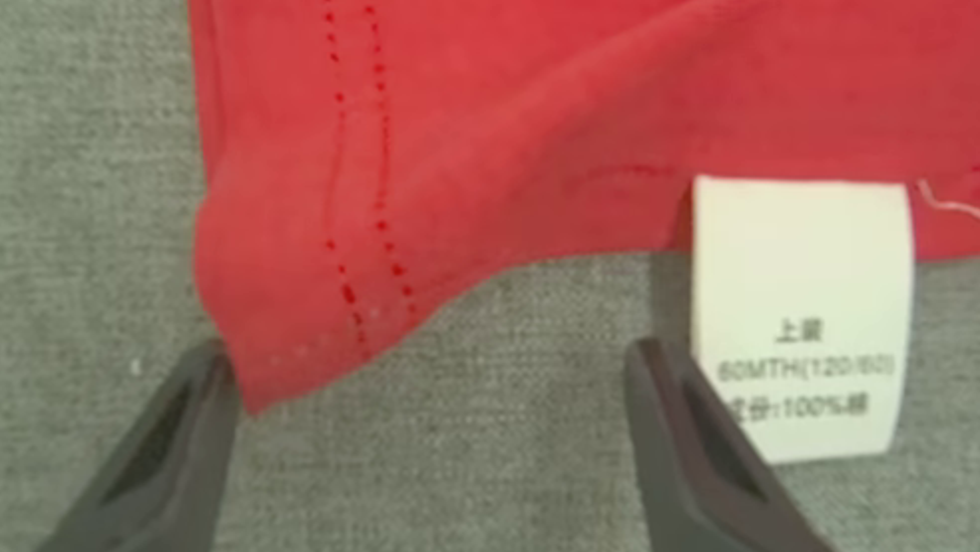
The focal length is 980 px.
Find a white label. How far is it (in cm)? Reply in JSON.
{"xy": [801, 242], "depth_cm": 10.3}
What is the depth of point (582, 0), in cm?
11.0
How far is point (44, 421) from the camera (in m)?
0.105
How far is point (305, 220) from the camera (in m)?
0.101
